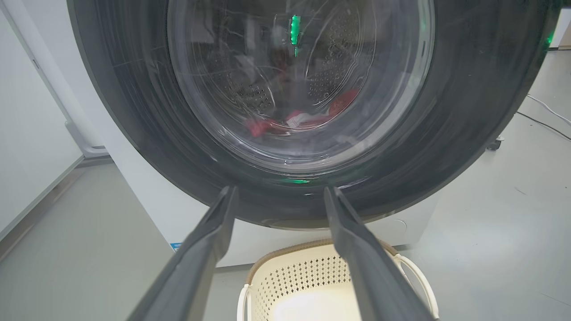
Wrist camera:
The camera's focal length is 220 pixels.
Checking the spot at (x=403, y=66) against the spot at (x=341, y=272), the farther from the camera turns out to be the spot at (x=341, y=272).
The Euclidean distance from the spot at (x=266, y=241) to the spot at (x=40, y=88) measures 100.0 cm.
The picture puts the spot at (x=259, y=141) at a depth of 35.6 cm.
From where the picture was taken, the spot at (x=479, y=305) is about 40.9 cm away.
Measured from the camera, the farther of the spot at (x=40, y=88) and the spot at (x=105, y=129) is the spot at (x=40, y=88).
